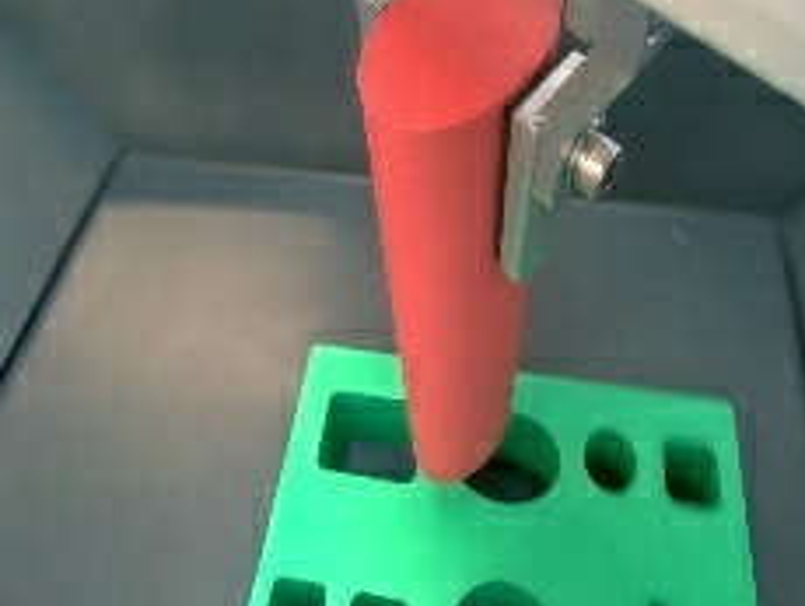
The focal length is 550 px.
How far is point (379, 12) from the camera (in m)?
0.121
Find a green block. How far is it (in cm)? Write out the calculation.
Location: (631, 541)
Opposite edges: (264, 548), (747, 548)
Size in the image = 747 - 264 = 483 px
Physical size ≈ 23.1 cm
Distance from the camera = focal length × physical size / size in the image = 550 × 23.1 / 483 = 26.3 cm
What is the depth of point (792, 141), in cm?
37.2
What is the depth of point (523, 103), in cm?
10.8
